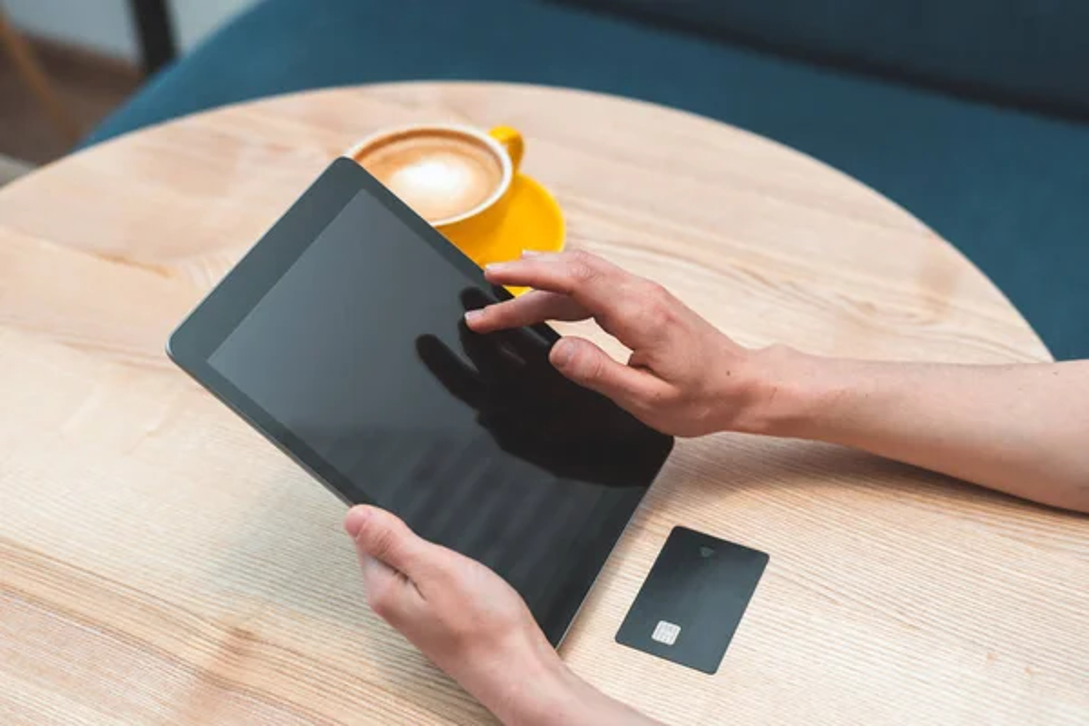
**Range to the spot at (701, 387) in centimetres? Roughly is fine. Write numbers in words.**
ninety-eight centimetres

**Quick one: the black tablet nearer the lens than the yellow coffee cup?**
yes

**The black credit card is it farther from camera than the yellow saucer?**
no

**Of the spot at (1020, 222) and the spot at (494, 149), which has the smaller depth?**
the spot at (494, 149)

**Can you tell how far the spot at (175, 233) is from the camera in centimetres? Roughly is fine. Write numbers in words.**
one hundred seventeen centimetres

